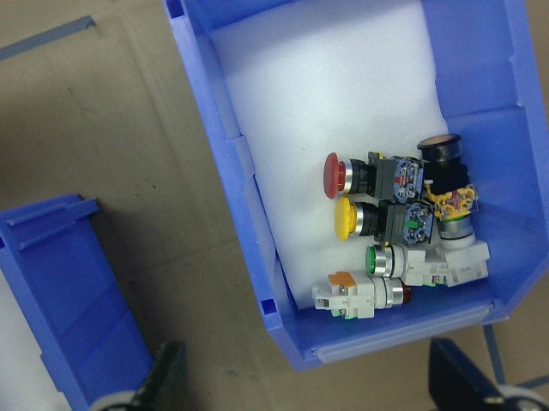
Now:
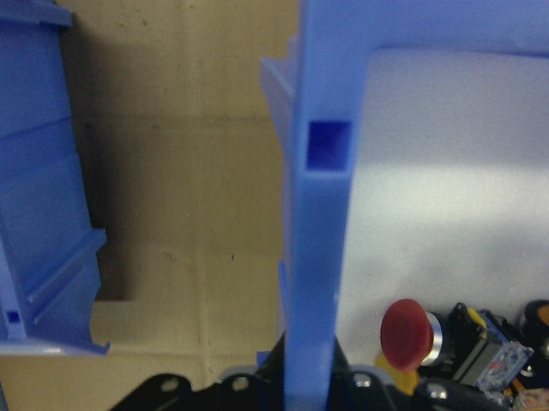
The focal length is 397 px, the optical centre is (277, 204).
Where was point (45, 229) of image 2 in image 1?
[122, 389]
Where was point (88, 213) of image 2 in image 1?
[151, 357]
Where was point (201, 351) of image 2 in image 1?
out of view
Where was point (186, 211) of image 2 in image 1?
[234, 327]
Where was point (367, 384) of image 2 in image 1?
on the gripper
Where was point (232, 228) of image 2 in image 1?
hidden
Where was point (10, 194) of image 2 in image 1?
[89, 371]
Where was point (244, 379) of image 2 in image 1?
on the gripper
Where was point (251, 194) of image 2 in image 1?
hidden
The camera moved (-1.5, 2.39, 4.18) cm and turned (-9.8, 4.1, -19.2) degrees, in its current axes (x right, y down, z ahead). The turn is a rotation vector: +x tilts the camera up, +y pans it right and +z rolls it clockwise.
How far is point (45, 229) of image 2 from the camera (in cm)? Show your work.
Same point in image 1: (122, 389)
Lens distortion: small
Corrected for the turn = (122, 389) rotated by (9.8, -4.1, 19.2) degrees = (57, 255)
Shift in y = 255 − 229 = 26 px
Pixels from centre = 255 − 204 = 51 px
Depth = (focal length × move down − pixels from centre × move ahead) / shift = (397 × 2.39 − 51 × 4.18) / 26 = (948.83 − 213.18) / 26 = 735.65 / 26 = 28.3 cm
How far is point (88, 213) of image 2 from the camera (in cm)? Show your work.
Same point in image 1: (151, 357)
Lens distortion: small
Corrected for the turn = (151, 357) rotated by (9.8, -4.1, 19.2) degrees = (93, 235)
Shift in y = 235 − 213 = 22 px
Pixels from centre = 235 − 204 = 31 px
Depth = (focal length × move down − pixels from centre × move ahead) / shift = (397 × 2.39 − 31 × 4.18) / 22 = (948.83 − 129.58) / 22 = 819.25 / 22 = 37.2 cm
